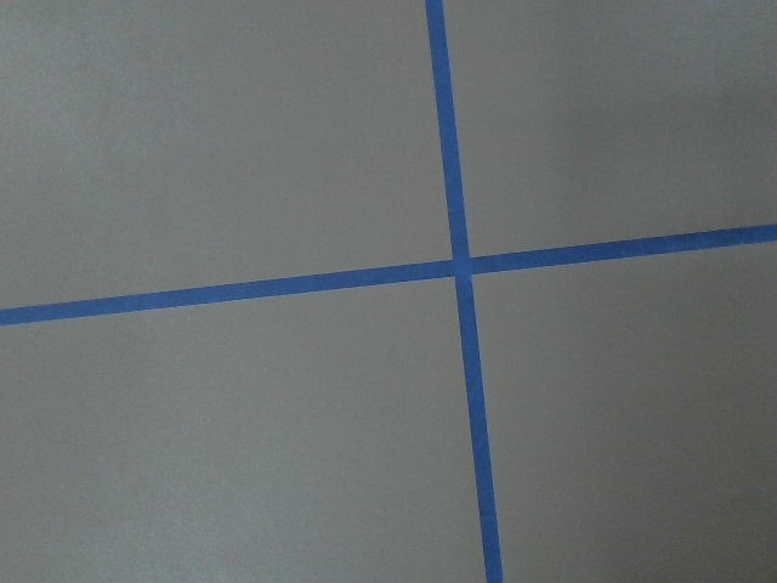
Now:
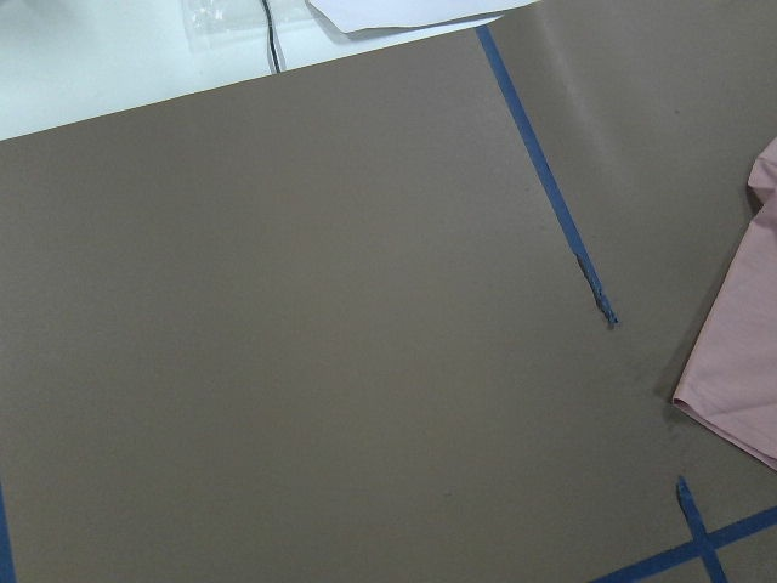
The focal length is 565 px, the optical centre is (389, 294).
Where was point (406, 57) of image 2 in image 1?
out of view
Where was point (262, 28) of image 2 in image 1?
out of view
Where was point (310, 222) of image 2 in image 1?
out of view
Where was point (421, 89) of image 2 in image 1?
out of view
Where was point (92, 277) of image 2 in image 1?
out of view
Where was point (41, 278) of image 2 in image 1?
out of view
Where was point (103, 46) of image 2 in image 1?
out of view
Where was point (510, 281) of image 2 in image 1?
out of view
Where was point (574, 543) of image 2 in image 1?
out of view
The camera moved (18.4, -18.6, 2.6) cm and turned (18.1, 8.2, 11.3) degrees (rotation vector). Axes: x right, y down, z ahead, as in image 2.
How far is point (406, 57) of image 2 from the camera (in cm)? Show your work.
In image 1: out of view, so can't triangulate
Estimated depth ≈ 43.5 cm
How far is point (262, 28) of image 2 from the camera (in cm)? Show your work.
In image 1: out of view, so can't triangulate
Estimated depth ≈ 53.6 cm
